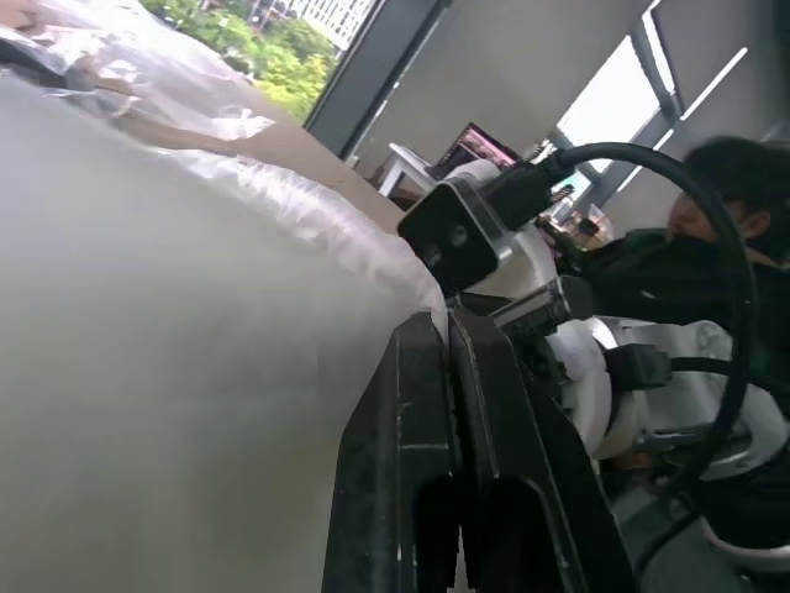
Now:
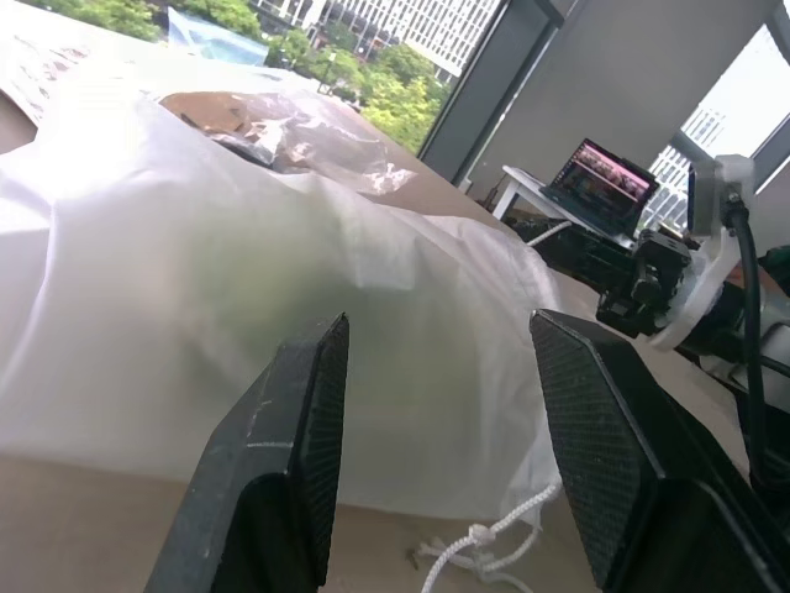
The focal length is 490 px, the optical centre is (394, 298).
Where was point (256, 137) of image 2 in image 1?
[48, 42]
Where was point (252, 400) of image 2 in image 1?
on the gripper
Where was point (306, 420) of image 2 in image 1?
on the gripper
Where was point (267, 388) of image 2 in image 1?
on the gripper
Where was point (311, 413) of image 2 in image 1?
on the gripper
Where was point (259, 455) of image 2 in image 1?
on the gripper
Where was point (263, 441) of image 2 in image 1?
on the gripper
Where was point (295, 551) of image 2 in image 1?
on the gripper
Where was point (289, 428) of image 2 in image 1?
on the gripper
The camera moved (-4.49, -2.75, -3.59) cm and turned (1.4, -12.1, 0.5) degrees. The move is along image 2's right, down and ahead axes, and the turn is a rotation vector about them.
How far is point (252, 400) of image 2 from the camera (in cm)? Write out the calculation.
Same point in image 1: it moves with the camera, so can't triangulate
Depth ≈ 6.9 cm
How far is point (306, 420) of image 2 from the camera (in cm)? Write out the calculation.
Same point in image 1: it moves with the camera, so can't triangulate
Depth ≈ 6.5 cm
